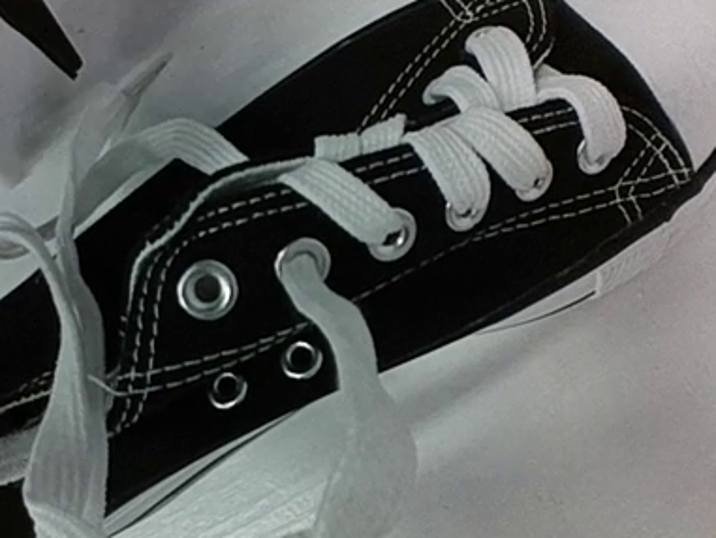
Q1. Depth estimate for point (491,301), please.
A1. I'd estimate 134mm.

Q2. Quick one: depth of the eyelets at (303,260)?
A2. Roughly 109mm.

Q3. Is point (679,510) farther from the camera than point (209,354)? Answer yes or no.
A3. yes

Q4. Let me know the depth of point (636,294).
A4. Looks like 162mm.

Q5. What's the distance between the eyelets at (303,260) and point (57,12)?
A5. Estimated: 166mm.

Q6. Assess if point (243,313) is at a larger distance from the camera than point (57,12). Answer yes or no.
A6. no

